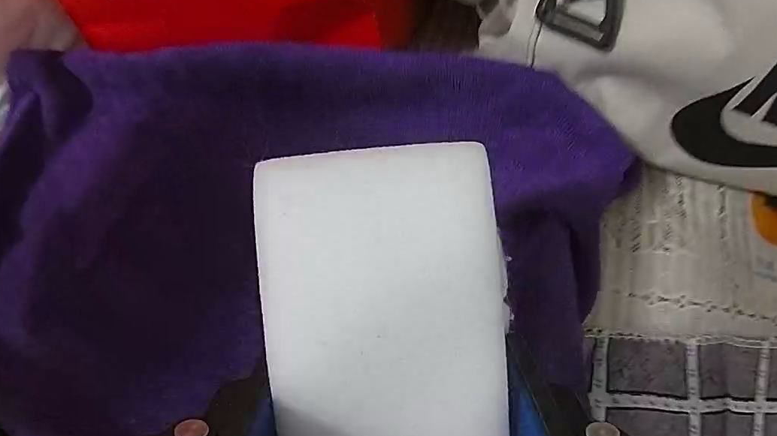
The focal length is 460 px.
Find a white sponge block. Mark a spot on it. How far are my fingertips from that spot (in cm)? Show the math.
Where the fingertips would meet: at (401, 352), depth ≈ 12.9 cm
White sponge block: at (381, 269), depth ≈ 10.2 cm
Forward = object depth - fingertip depth = 10.2 - 12.9 = -2.7 cm
Right of the fingertips ≈ -0.5 cm
Down from the fingertips ≈ -2.7 cm
Total distance = sqrt(forward^2 + right^2 + down^2) = sqrt((-2.7)^2 + (-0.5)^2 + (-2.7)^2) = 3.9 cm
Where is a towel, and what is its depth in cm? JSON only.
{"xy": [97, 275], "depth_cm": 19.8}
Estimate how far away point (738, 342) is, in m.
0.152
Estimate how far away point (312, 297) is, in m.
0.101
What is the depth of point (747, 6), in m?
0.114
